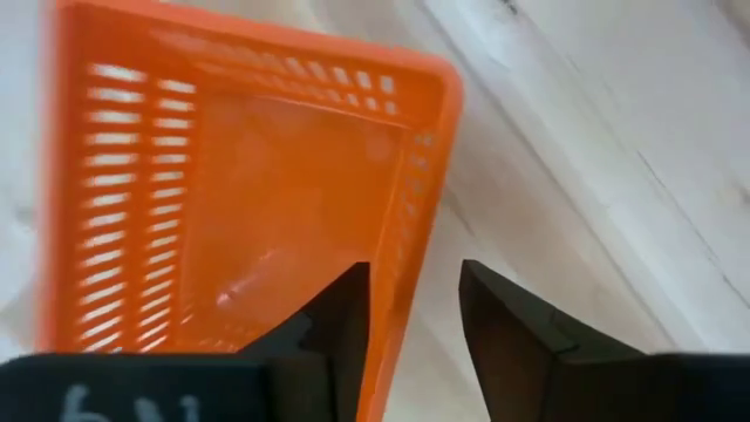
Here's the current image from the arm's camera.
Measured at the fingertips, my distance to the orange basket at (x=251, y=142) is 10 centimeters.
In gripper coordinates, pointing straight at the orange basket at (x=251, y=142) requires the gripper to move up.
